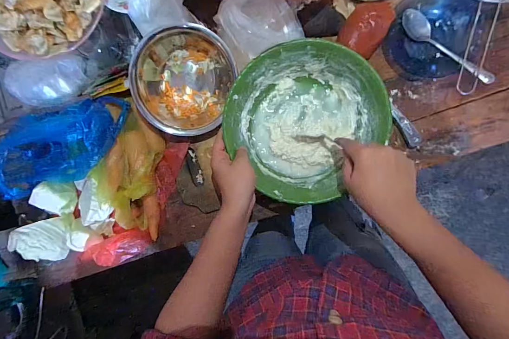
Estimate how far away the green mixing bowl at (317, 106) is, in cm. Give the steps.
Edges: (221, 124), (393, 123)
Actual size across the view: about 27.9 cm
Apparent size = sqrt((393 - 221)^2 + (124 - 123)^2) = 172 px
Focal length: about 290 px
Distance from the camera = focal length * actual size / apparent size = 290 * 27.9 / 172 = 47.0 cm
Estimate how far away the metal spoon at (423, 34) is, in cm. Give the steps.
Edges: (403, 11), (488, 84)
Actual size across the view: about 18.6 cm
Apparent size = sqrt((488 - 403)^2 + (84 - 11)^2) = 112 px
Distance from the camera = focal length * actual size / apparent size = 290 * 18.6 / 112 = 48.2 cm
